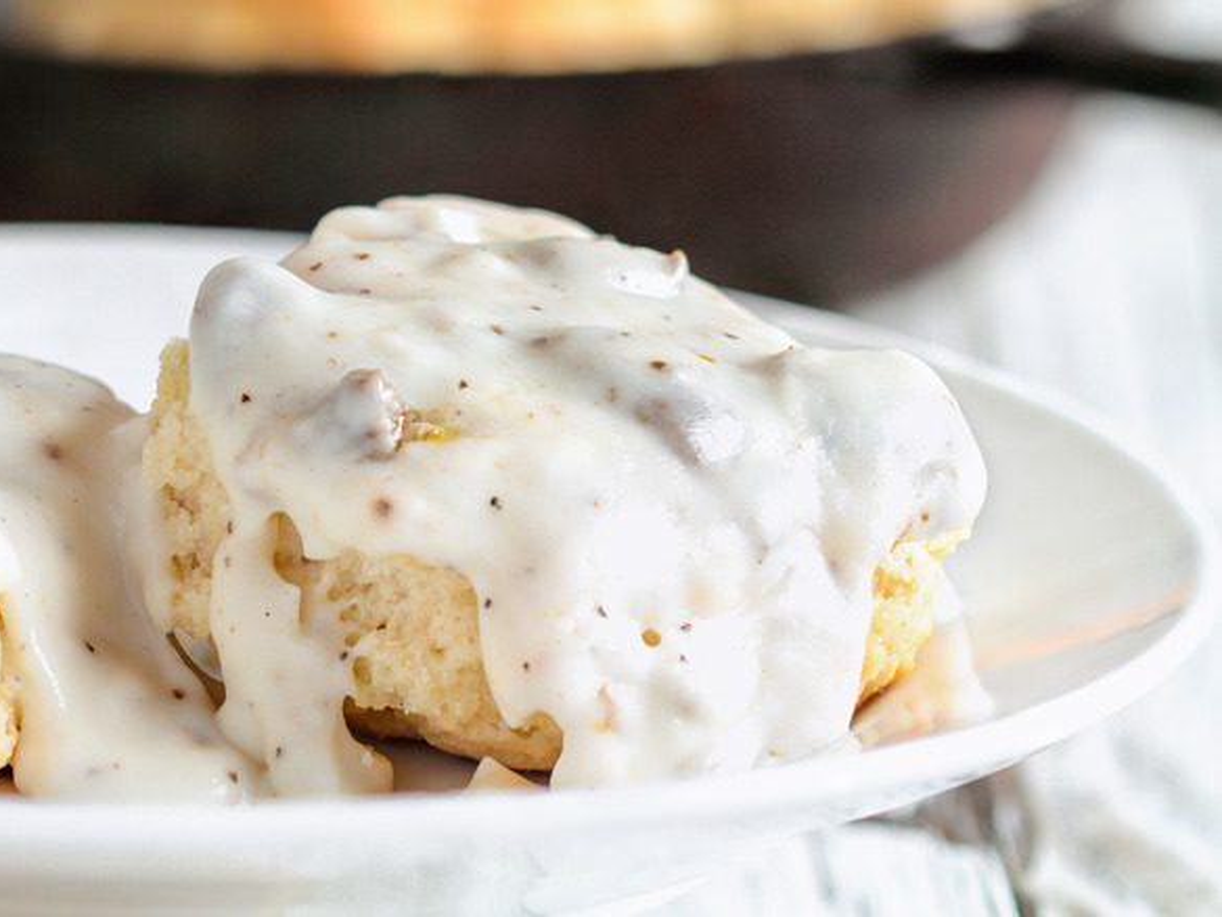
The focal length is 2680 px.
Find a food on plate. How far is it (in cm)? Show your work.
Position in the image: (532, 505)
Opposite edges: (143, 467), (953, 543)
Apparent span = √((953 − 143)² + (543 − 467)²) = 814 px
Actual span ≈ 7.0 cm
Distance = focal length × actual span ÷ apparent span = 2680 × 7.0 ÷ 814 = 23.0 cm
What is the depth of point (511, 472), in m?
0.222
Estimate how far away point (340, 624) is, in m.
0.233
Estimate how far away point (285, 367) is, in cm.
23.0
